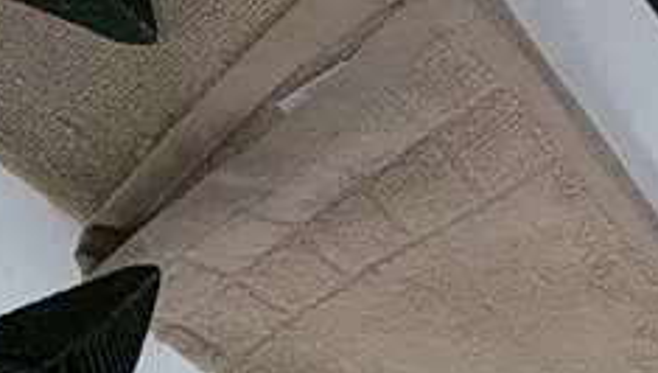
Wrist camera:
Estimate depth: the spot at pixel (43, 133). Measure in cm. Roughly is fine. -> The depth is 22 cm.
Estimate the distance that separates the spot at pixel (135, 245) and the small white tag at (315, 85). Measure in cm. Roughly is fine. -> It comes to 9 cm.
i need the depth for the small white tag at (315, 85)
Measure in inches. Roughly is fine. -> I'd estimate 8 in.
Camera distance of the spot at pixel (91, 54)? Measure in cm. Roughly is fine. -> I'd estimate 21 cm.
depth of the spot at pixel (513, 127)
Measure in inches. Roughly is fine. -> 8 in or so.
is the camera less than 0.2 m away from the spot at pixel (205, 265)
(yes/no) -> no
